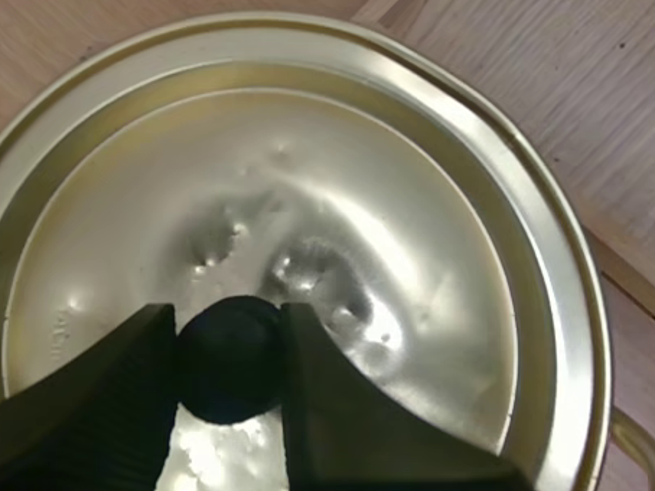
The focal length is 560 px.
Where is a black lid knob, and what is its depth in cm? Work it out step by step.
Position in the image: (230, 360)
Edges: (230, 298), (230, 425)
Span in pixels = 425 - 298 = 127 px
Physical span ≈ 2.7 cm
Depth = focal length × physical span / span in pixels = 560 × 2.7 / 127 = 11.9 cm
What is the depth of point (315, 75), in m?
0.141
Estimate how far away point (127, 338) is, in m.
0.106
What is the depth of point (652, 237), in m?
0.201
